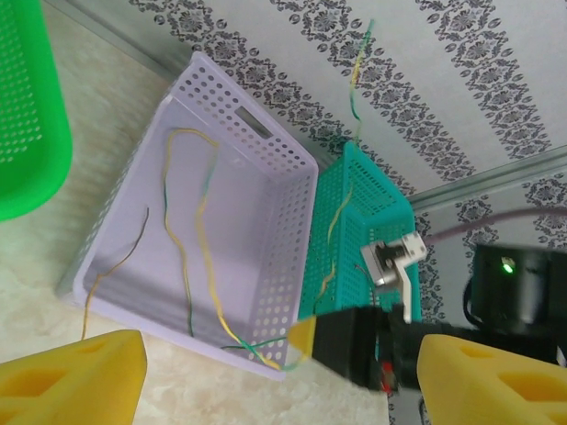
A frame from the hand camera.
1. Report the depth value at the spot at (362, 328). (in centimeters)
29.3 cm.
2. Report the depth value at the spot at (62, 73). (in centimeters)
40.0 cm.
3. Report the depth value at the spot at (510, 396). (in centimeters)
6.2 cm.
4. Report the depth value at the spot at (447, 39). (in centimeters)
49.7 cm.
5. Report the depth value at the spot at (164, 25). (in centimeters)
48.4 cm.
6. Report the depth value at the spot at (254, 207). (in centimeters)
56.5 cm.
